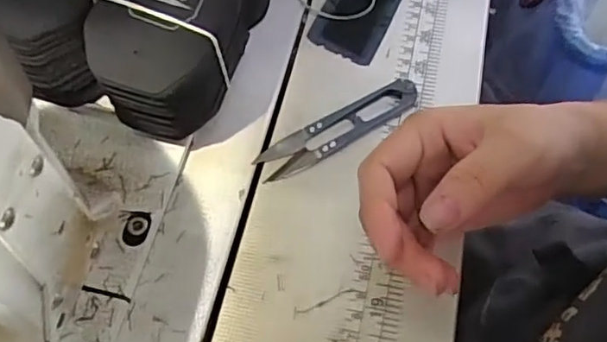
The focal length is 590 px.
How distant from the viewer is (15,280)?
226 mm

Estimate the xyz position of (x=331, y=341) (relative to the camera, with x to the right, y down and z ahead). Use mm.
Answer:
(14, 82, 290)

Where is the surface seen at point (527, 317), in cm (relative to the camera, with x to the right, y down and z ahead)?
(14.9, 9.7, 39.0)

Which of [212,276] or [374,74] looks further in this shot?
[374,74]

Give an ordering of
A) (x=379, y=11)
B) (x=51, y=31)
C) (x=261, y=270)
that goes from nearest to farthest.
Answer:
1. (x=51, y=31)
2. (x=261, y=270)
3. (x=379, y=11)

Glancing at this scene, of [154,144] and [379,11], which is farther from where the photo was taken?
[379,11]

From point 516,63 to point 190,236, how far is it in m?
0.500

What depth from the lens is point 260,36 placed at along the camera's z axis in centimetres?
37.7

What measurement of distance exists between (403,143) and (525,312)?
0.204 metres

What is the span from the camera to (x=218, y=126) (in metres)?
0.345

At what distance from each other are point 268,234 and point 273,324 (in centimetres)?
4.7

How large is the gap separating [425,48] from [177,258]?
0.647 feet

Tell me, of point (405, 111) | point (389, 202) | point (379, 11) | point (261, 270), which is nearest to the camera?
point (389, 202)

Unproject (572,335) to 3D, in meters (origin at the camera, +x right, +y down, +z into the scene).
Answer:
(0.139, 0.085, 0.302)

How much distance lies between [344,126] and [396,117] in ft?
0.104

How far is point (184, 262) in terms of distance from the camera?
1.013 feet

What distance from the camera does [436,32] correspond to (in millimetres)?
374

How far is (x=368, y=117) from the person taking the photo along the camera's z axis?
342 millimetres

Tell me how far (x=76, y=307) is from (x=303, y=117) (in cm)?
15.6

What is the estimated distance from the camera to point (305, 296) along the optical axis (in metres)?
0.300

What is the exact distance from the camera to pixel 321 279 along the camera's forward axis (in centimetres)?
30.4

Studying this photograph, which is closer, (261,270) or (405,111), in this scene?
(261,270)

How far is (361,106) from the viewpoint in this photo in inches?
13.61
